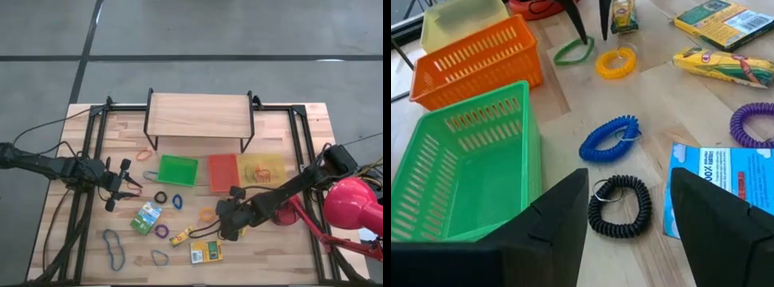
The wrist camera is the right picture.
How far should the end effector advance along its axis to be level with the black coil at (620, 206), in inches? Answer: Roughly 3.8 in ahead of the tips.
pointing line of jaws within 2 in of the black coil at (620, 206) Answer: No
